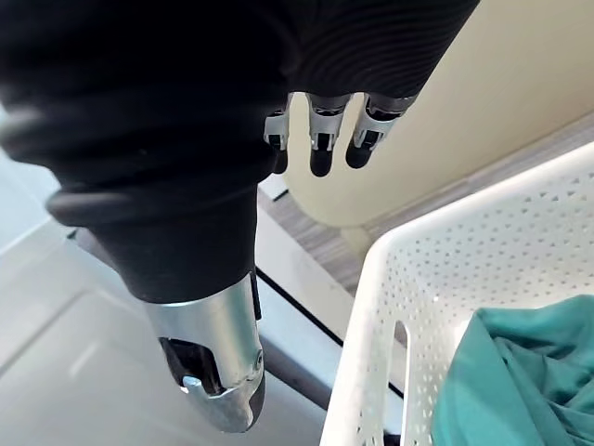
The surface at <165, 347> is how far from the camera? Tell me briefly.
I'd estimate 7.0 cm.
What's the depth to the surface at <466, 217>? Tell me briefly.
About 21.2 cm.
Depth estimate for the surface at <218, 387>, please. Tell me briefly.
7.4 cm, roughly.
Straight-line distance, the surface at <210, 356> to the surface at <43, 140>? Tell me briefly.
It's about 5.5 cm.
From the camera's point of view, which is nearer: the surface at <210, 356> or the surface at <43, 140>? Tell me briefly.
I'd say the surface at <43, 140>.
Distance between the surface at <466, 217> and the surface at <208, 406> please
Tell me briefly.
About 21.5 cm apart.
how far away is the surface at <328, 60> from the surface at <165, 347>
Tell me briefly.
About 8.0 cm apart.
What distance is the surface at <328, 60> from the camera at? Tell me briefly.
Close to 6.6 cm.
